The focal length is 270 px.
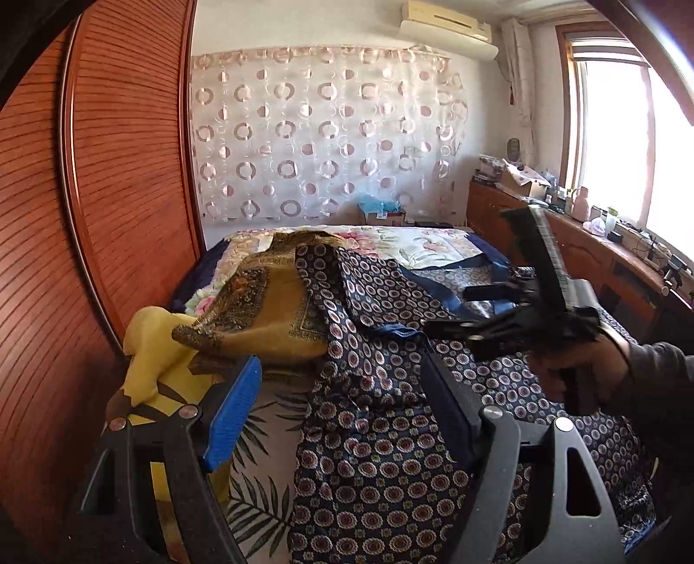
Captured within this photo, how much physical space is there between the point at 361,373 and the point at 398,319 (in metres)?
0.13

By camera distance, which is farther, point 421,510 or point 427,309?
point 427,309

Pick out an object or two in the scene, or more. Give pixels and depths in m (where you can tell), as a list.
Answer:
- yellow-brown patterned cloth (269, 304): 0.306 m
- floral bedspread (417, 243): 1.296 m
- yellow plush toy (161, 356): 0.353 m
- wooden wardrobe (87, 217)
- wooden counter (616, 269)

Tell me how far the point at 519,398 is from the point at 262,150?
6.659ft

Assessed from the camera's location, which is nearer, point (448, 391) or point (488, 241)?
point (448, 391)

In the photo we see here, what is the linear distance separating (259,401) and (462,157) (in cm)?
232.4

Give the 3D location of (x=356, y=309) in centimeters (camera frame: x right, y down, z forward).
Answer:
(1.8, 1.9, 28.6)

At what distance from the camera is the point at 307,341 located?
235 mm

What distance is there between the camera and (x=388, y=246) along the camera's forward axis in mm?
1260

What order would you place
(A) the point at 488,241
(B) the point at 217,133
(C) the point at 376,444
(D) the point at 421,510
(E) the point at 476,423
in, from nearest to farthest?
(E) the point at 476,423
(D) the point at 421,510
(C) the point at 376,444
(B) the point at 217,133
(A) the point at 488,241

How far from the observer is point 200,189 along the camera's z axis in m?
1.78

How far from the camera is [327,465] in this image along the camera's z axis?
0.18 metres

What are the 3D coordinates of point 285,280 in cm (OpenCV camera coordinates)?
(-7.0, -1.5, 34.3)

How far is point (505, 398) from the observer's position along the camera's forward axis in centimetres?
22.9

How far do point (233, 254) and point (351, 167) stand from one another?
1235 millimetres

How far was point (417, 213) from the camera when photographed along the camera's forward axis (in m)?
2.10

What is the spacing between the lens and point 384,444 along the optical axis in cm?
20.1

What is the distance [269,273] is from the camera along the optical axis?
1.177 ft
